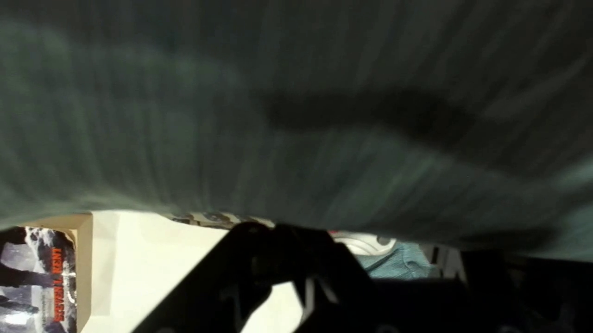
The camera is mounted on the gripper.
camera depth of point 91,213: 29.4 cm
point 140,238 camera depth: 30.6 cm
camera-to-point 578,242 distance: 7.1 cm
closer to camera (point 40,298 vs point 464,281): point 464,281
